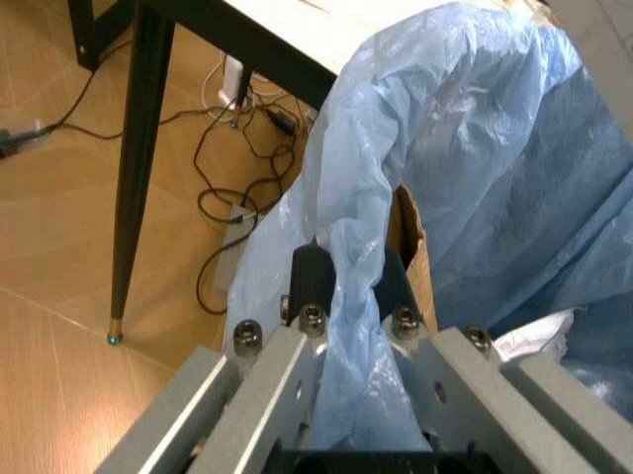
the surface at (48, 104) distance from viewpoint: 105.1 cm
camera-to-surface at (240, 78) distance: 117.8 cm
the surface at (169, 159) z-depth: 113.2 cm
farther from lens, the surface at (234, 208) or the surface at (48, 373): The surface at (234, 208)
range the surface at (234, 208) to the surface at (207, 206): 10.1 cm
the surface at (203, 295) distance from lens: 96.1 cm
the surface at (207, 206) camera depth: 110.4 cm
